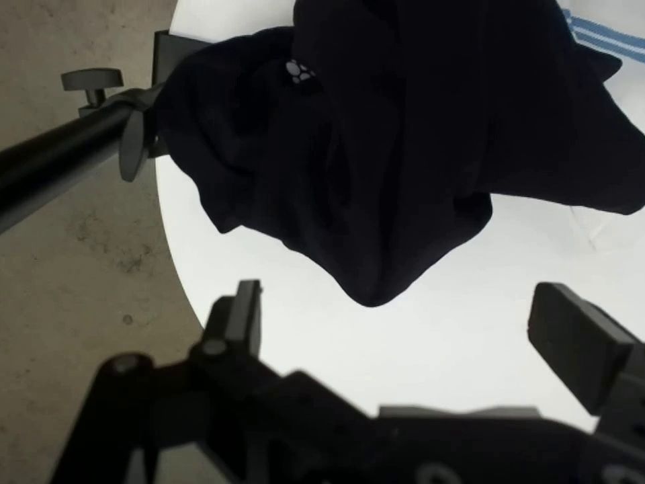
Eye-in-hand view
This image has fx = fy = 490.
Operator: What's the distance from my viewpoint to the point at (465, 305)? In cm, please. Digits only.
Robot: 55.7
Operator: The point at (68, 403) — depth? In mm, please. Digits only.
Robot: 1623
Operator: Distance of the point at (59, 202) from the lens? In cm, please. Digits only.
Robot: 131.5
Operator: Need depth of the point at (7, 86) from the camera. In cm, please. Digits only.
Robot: 116.3
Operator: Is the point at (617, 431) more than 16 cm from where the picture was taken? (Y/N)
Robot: N
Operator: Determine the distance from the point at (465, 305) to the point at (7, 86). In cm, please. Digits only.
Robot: 119.2
